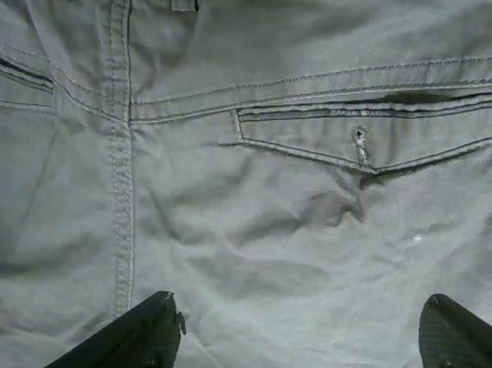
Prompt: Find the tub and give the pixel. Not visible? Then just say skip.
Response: skip

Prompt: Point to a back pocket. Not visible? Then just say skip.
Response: x=400, y=118

